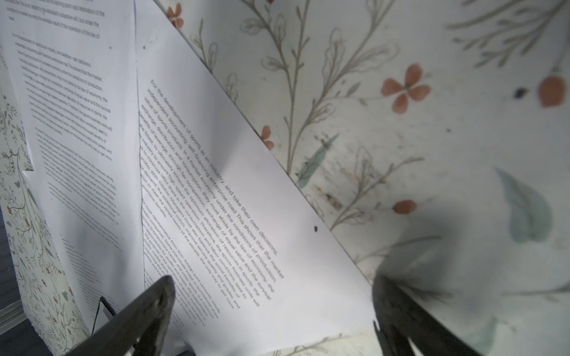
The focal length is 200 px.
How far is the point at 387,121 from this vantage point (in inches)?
2.97

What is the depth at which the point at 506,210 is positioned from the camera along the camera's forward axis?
6.7 centimetres

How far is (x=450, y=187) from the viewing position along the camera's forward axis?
0.072 meters

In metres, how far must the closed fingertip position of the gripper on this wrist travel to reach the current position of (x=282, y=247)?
0.023

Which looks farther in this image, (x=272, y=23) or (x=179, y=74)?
(x=179, y=74)

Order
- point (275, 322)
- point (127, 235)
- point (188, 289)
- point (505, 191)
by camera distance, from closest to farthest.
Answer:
1. point (505, 191)
2. point (275, 322)
3. point (188, 289)
4. point (127, 235)

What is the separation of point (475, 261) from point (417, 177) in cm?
3.6

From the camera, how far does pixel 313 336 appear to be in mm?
121

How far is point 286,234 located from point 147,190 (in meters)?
0.116

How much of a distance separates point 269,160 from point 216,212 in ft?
0.175

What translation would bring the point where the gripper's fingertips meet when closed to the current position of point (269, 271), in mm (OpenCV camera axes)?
(-3, 6, 28)

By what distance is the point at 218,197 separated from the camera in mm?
125

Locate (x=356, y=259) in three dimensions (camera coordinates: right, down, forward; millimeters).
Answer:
(39, 39, 96)

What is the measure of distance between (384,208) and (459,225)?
25mm

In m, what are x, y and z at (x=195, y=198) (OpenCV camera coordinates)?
(-0.053, 0.016, 0.135)

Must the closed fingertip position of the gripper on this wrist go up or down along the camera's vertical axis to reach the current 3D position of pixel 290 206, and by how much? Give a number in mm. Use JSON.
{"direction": "up", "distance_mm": 35}

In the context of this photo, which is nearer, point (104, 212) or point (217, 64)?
point (217, 64)

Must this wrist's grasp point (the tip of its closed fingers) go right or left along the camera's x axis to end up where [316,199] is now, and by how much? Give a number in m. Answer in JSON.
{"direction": "right", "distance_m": 0.021}

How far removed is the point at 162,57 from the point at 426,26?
126 mm

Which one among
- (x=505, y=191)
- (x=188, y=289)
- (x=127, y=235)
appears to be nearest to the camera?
(x=505, y=191)

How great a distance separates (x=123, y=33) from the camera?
0.407 feet

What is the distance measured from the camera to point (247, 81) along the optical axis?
0.096 meters

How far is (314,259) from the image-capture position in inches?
4.18

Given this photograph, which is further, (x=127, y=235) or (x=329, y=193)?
(x=127, y=235)

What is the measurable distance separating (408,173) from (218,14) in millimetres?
106

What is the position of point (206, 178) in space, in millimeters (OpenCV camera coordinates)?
(-43, 3, 125)

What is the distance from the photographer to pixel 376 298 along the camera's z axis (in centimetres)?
9.5
